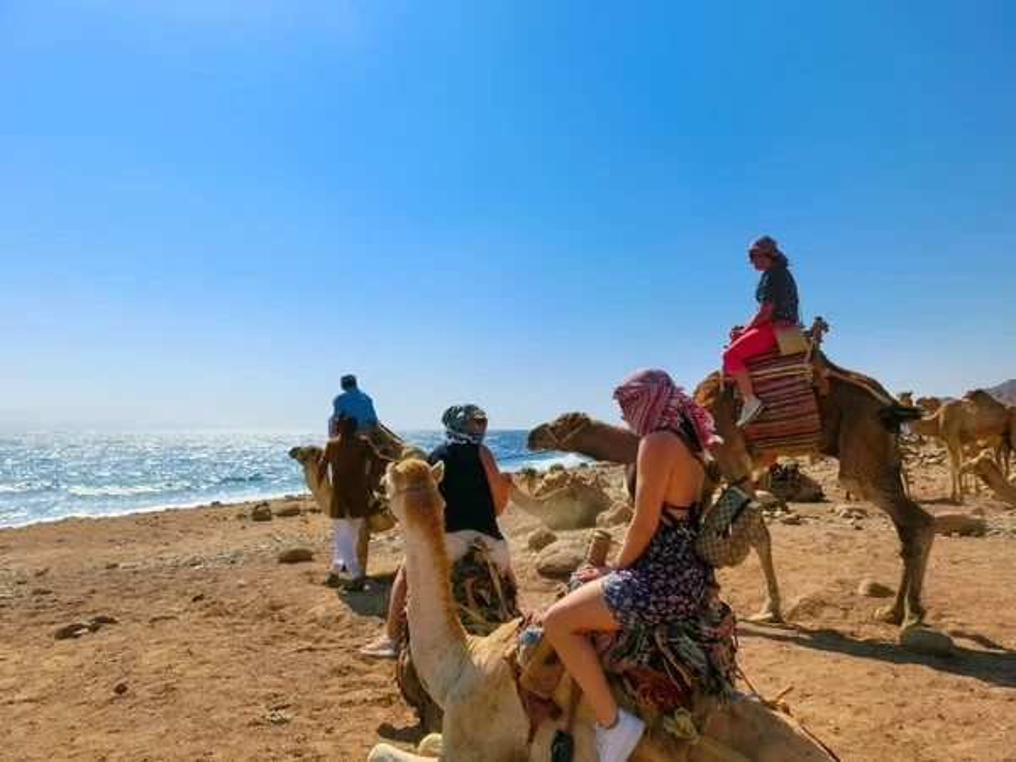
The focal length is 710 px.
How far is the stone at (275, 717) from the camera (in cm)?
552.3
